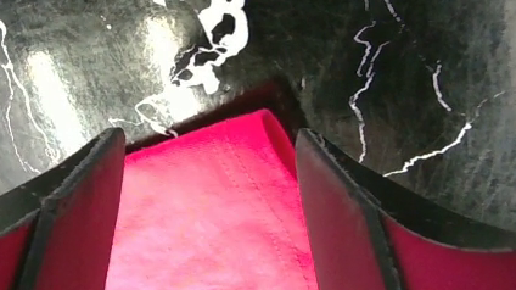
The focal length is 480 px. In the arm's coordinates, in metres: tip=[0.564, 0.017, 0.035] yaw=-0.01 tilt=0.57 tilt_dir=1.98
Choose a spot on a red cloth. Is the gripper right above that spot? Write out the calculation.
Red cloth: pixel (211, 283)
Where the gripper would land: (224, 110)
Offset right in the image ≈ -0.006 m
Offset up in the image ≈ -0.082 m
Image right, in the arm's axes = (cos(yaw), sin(yaw)) = (cos(-0.01), sin(-0.01)) = (1.000, -0.010)
Image up, in the arm's axes = (-sin(yaw), cos(yaw)) = (0.010, 1.000)
Move = offset right × image right + offset up × image up = -0.006 × (1.000, -0.010) + (-0.082) × (0.010, 1.000) = (-0.007, -0.082) m
New position = tip + move = (0.564, 0.017) + (-0.007, -0.082) = (0.557, -0.065) m
Length of the move = √((-0.007)² + (-0.082)²) = 0.082 m
Lined up (within 0.02 m)? 0.082 ≥ 0.02, so no
